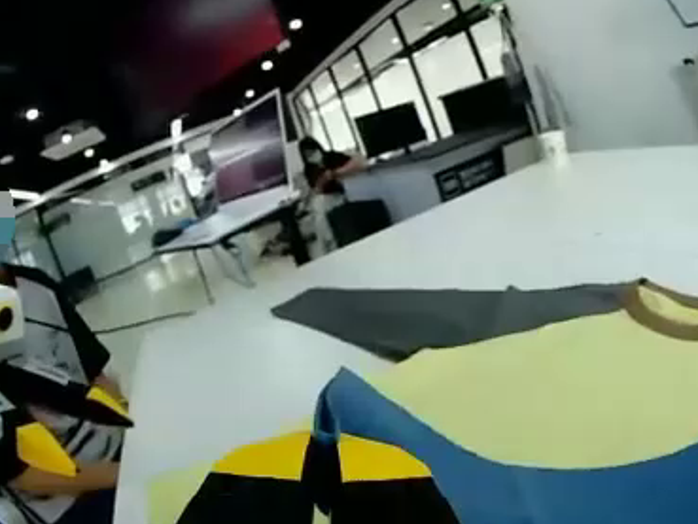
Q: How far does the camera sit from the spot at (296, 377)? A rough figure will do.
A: 384 mm
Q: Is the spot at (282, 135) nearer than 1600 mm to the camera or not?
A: Yes
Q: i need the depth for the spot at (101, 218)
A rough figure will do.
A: 5001 mm
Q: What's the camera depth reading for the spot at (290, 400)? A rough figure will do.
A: 346 mm
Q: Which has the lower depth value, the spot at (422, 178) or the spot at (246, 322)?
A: The spot at (246, 322)
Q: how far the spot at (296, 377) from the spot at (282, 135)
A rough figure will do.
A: 628 mm
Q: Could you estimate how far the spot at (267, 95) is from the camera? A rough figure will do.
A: 868 mm
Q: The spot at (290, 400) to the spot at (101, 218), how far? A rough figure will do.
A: 5889 mm
